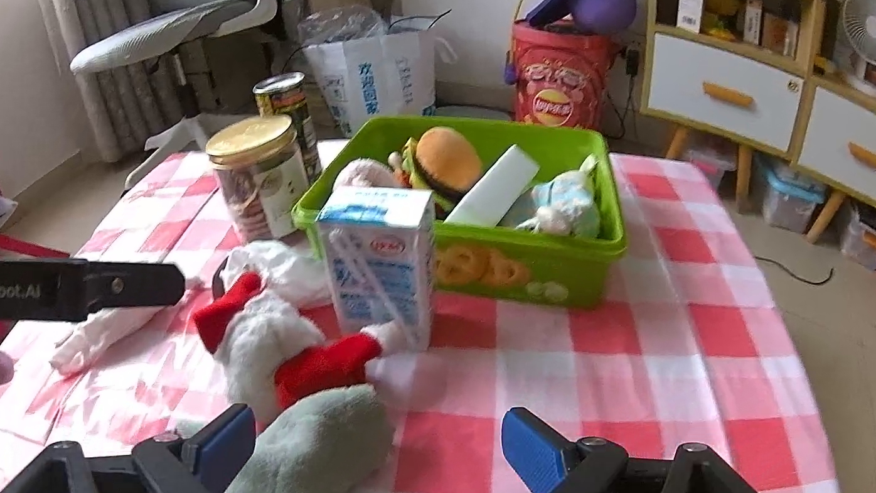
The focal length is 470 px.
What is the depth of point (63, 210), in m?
1.34
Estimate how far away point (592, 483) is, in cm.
7.4
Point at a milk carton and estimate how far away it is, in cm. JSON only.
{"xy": [375, 233], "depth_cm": 26.7}
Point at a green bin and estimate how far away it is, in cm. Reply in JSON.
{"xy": [504, 264], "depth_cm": 32.9}
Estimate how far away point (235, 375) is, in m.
0.27
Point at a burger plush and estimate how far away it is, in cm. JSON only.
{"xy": [442, 162], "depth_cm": 39.0}
